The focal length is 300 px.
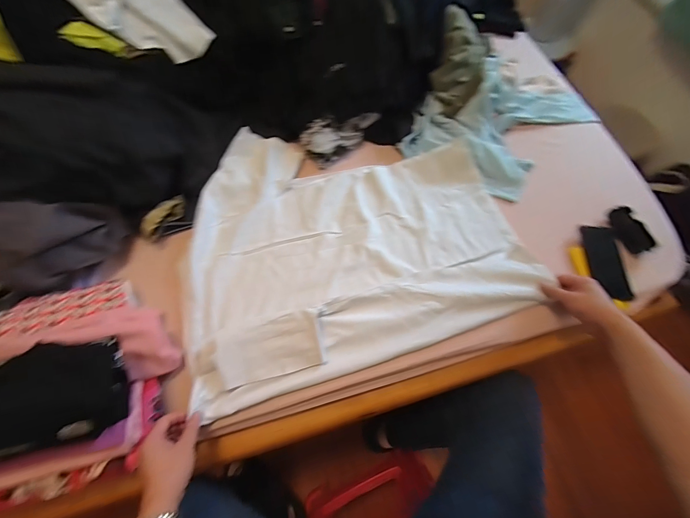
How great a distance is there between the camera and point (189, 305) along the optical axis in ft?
1.992

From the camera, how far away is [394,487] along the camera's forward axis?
80.6 centimetres

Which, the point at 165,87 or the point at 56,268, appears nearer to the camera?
the point at 56,268

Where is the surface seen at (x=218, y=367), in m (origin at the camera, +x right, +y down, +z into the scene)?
(-0.223, 0.190, 0.533)

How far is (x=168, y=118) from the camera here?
2.047 feet

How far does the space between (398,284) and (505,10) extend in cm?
92.2

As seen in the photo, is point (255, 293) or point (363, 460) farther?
point (363, 460)

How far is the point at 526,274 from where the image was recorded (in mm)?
595

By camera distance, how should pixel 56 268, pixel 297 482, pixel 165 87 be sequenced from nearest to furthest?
pixel 56 268 < pixel 165 87 < pixel 297 482

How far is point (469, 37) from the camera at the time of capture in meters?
0.713

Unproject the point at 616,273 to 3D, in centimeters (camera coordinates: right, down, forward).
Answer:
(54.7, 2.9, 61.1)

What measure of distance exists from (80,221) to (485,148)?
0.854 metres

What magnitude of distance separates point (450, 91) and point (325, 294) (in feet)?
1.931

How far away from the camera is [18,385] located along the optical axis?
428 millimetres

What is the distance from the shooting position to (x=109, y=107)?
1.821 ft

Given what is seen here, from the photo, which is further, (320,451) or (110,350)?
(320,451)

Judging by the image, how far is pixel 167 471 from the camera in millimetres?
430

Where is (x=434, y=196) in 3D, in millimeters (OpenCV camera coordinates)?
(207, -145, 704)

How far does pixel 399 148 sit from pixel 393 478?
34.17 inches

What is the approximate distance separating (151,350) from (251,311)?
0.177 meters

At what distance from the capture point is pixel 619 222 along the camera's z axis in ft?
2.115

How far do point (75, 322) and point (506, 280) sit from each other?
80.9cm

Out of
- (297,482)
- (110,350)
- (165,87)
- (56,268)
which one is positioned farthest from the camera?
(297,482)
